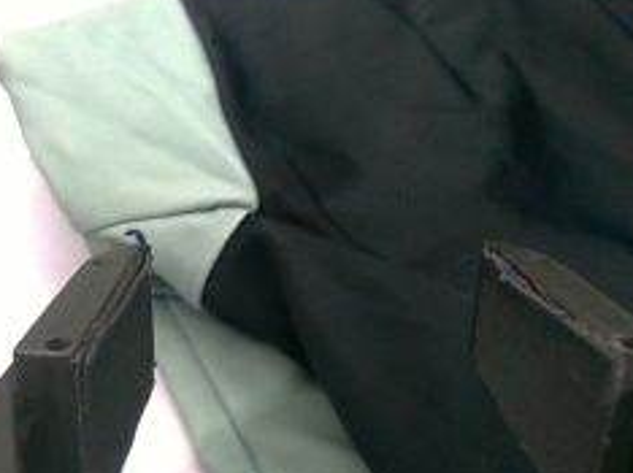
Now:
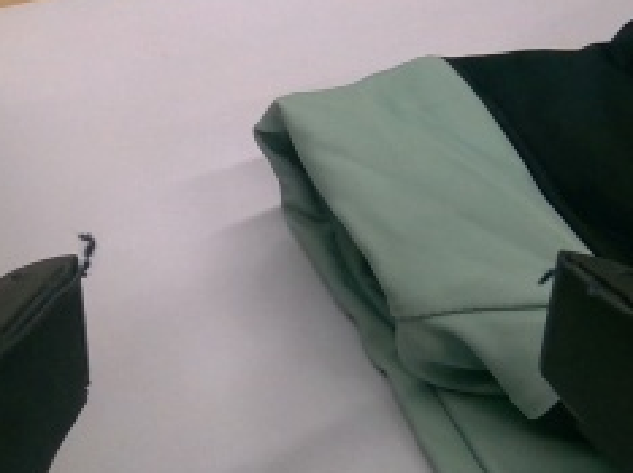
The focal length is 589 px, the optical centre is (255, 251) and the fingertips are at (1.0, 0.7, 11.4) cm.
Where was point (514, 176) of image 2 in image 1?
[189, 94]
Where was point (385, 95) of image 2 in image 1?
[92, 25]
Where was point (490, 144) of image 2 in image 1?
[183, 66]
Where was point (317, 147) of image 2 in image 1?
[15, 79]
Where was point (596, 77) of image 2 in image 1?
out of view
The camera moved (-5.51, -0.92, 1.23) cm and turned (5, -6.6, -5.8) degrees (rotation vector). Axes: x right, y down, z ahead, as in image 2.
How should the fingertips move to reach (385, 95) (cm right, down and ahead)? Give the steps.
Same point in image 1: (92, 25)
Lens distortion: small
Without the rotation = (92, 25) rotated by (-5, 6.6, 5.8) degrees = (186, 75)
Shift in x = 186 - 385 = -199 px
Pixels from centre = 186 - 255 = -69 px
Depth = (focal length * move right - pixels from centre * move ahead) / shift = (589 * (-5.51) - (-69) * 1.23) / (-199) = (-3245.39 - (-84.87)) / (-199) = -3160.52 / (-199) = 15.9 cm
Right of the camera = (x - centre x) * depth / focal length = (385 - 255) * 15.9 / 589 = 3.5 cm
Down from the camera = (y - centre y) * depth / focal length = (95 - 251) * 15.9 / 589 = -4.2 cm
From the fingertips = (right, down, depth) - fingertips = (3.5, -4.2, 15.9) - (1.0, 0.7, 11.4) = (2.5, -4.9, 4.5) cm
If I closed now, would that point be between the fingertips? no
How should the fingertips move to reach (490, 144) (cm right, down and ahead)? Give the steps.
Same point in image 1: (183, 66)
Lens distortion: small
Without the rotation = (183, 66) rotated by (-5, 6.6, 5.8) degrees = (268, 119)
Shift in x = 268 - 490 = -222 px
Pixels from centre = 268 - 255 = 13 px
Depth = (focal length * move right - pixels from centre * move ahead) / shift = (589 * (-5.51) - 13 * 1.23) / (-222) = (-3245.39 - 15.99) / (-222) = -3261.38 / (-222) = 14.7 cm
Right of the camera = (x - centre x) * depth / focal length = (490 - 255) * 14.7 / 589 = 5.9 cm
Down from the camera = (y - centre y) * depth / focal length = (144 - 251) * 14.7 / 589 = -2.7 cm
From the fingertips = (right, down, depth) - fingertips = (5.9, -2.7, 14.7) - (1.0, 0.7, 11.4) = (4.9, -3.4, 3.3) cm
If I closed now, would that point be between the fingertips? no
